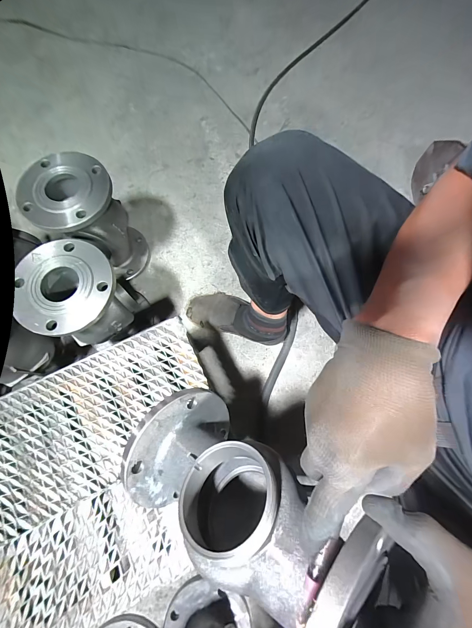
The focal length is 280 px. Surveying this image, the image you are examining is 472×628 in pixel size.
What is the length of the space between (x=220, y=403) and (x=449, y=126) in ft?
5.057

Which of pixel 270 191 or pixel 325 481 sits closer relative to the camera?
pixel 325 481

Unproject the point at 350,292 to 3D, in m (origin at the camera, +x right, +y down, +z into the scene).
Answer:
(0.142, -0.026, 0.342)

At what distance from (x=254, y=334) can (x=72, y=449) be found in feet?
1.379

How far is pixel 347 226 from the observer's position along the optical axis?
30.8 centimetres

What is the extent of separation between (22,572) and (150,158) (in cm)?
101.1

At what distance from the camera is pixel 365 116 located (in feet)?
3.444

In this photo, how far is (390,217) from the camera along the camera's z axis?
12.47 inches

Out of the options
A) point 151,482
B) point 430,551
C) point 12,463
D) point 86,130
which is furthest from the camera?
point 86,130

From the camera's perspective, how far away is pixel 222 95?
974 millimetres

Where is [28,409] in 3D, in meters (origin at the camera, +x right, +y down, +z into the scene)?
(-0.378, 0.174, 0.502)

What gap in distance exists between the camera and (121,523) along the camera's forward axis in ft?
1.489

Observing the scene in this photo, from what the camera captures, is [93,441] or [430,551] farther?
[93,441]

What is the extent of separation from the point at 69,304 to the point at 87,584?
0.446m

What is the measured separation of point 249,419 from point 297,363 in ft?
0.629

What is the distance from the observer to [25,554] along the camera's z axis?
441mm

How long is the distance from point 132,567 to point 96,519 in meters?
0.093

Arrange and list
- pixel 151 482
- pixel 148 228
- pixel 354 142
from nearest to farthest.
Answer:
1. pixel 151 482
2. pixel 148 228
3. pixel 354 142

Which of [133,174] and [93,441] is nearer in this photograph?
[93,441]

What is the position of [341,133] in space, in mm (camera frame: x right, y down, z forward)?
(388, -665, 1017)

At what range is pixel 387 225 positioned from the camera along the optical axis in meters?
0.318

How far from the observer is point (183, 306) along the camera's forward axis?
77.0 centimetres

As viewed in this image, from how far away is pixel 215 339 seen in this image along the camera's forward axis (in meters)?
0.736
